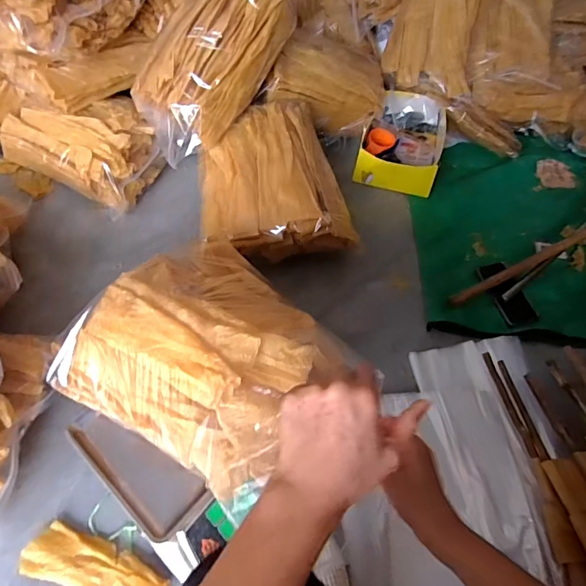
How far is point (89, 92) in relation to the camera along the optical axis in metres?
1.047

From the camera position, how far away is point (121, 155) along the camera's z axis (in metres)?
1.035

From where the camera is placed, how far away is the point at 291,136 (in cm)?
101.7

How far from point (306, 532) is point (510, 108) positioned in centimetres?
131.5

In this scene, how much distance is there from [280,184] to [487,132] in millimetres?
693

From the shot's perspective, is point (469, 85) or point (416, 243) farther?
point (469, 85)

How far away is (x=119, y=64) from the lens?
3.548 feet

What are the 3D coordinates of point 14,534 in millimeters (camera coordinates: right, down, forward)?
(-437, 375, 746)

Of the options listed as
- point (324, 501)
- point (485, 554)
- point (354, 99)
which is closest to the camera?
point (324, 501)

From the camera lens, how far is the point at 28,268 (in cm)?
102.9

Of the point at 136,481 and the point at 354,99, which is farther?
the point at 354,99

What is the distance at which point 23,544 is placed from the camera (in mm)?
742

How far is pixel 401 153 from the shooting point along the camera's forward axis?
4.068 ft

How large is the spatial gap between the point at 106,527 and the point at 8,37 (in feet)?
3.357

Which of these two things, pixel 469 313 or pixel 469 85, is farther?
pixel 469 85

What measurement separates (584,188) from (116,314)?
4.303ft

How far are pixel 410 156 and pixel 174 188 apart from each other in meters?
0.664

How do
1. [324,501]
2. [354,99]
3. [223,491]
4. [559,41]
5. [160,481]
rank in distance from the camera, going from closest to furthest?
[324,501] → [223,491] → [160,481] → [354,99] → [559,41]

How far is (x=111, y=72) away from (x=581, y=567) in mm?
1350

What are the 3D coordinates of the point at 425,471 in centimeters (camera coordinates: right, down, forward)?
(13.1, 17.3, 45.6)

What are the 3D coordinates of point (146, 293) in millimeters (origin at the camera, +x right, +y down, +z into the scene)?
(-206, -1, 633)

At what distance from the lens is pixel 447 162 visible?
1.319 meters

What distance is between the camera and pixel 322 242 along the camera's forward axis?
950 mm
